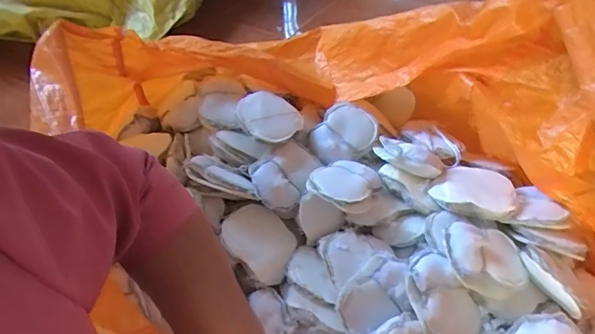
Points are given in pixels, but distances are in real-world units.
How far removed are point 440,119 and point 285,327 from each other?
2.156 feet

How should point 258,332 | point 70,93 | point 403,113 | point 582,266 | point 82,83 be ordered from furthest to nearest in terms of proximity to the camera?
point 403,113, point 582,266, point 82,83, point 70,93, point 258,332

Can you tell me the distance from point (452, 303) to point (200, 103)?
72.6 cm

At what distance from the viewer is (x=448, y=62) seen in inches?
37.62

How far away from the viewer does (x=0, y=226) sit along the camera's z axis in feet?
0.681

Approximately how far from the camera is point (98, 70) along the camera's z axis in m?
0.897

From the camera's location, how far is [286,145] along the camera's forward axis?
3.317 ft

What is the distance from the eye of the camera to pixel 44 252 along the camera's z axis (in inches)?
9.39

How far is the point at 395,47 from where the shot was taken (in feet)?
3.356

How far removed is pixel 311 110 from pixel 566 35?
60.7 centimetres

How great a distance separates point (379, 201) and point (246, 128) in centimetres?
34.2

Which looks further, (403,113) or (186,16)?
(186,16)

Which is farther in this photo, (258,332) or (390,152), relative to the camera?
(390,152)

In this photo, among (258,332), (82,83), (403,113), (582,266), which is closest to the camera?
(258,332)

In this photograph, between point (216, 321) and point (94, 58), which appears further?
point (94, 58)

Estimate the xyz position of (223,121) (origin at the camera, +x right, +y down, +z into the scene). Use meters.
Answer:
(-0.180, -0.111, 1.026)

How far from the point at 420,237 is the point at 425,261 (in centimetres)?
10.7

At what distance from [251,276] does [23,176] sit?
685 mm

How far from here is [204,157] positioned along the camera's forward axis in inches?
38.23

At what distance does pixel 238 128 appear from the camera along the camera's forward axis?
3.291 ft

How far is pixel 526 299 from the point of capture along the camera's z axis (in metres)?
0.828

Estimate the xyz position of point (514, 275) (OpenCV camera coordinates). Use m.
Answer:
(0.416, 0.208, 0.809)

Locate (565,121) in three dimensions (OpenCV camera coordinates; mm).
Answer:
(530, -91, 835)
